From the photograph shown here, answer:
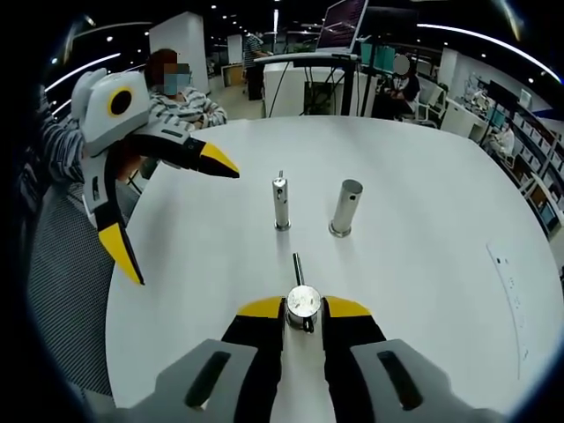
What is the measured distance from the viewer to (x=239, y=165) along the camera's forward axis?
28.8 centimetres

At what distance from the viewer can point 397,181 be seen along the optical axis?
10.43 inches

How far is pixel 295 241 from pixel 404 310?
0.135m

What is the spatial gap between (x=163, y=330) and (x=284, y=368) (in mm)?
122

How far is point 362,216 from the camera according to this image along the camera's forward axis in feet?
0.717

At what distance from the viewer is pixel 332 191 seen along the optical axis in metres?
0.246

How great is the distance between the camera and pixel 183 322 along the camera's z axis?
0.134 m

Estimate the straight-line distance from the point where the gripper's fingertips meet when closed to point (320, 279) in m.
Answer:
0.048

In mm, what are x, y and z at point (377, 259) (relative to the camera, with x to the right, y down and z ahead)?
(89, 46, 180)

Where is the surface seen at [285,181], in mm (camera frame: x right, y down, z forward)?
(-7, -30, 162)

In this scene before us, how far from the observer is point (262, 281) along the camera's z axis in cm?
16.7

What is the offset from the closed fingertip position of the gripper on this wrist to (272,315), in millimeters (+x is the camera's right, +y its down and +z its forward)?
(-15, -9, -38)

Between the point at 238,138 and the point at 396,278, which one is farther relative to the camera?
the point at 238,138

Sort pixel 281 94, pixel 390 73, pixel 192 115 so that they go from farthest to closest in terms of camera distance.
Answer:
pixel 281 94
pixel 390 73
pixel 192 115

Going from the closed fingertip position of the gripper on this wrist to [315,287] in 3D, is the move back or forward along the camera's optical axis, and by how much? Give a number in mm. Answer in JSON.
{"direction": "forward", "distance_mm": 38}

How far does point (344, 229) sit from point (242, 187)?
0.487 feet

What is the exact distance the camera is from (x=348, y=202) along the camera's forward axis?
0.532 ft

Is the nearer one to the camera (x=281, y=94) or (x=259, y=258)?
(x=259, y=258)

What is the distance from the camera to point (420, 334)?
0.401 ft

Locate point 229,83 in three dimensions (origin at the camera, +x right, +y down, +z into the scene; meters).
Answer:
(-1.710, -3.533, 3.846)

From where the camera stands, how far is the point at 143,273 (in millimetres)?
161

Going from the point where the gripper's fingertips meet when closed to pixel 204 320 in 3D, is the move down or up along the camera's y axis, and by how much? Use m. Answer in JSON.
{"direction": "down", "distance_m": 0.035}

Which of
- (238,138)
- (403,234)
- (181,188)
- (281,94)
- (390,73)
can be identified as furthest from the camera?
(281,94)

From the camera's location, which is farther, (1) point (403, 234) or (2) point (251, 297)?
(1) point (403, 234)

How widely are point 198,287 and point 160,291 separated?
5.0 cm

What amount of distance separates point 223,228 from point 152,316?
0.134 meters

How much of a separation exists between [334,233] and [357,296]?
0.239 ft
